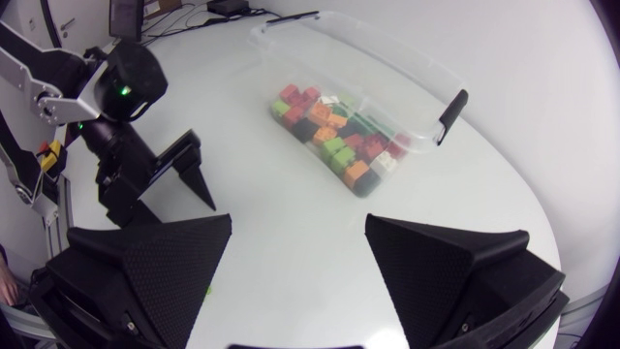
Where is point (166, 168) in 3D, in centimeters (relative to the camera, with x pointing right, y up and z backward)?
(-14.9, -0.5, -21.1)

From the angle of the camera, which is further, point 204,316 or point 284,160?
point 284,160

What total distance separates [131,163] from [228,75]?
15.93 inches

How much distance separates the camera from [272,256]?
273mm

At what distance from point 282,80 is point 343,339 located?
0.363 metres

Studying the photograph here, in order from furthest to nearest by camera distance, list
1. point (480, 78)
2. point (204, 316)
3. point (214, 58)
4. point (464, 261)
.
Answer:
point (214, 58) → point (480, 78) → point (204, 316) → point (464, 261)

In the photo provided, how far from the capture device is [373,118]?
0.186 metres

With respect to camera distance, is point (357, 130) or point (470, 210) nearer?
point (357, 130)

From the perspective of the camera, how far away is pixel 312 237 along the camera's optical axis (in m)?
0.291

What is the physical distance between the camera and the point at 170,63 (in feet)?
1.806

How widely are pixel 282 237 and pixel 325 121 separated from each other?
165 millimetres

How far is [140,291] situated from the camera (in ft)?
0.124

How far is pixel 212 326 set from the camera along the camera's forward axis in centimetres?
21.0

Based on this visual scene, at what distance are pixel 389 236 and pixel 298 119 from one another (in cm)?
27.7

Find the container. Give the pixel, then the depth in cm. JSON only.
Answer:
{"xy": [388, 58], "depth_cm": 30.8}

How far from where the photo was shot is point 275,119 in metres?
0.405

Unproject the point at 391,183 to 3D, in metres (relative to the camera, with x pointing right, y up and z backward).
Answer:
(0.150, -0.034, -0.344)

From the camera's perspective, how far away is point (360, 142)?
0.805 feet
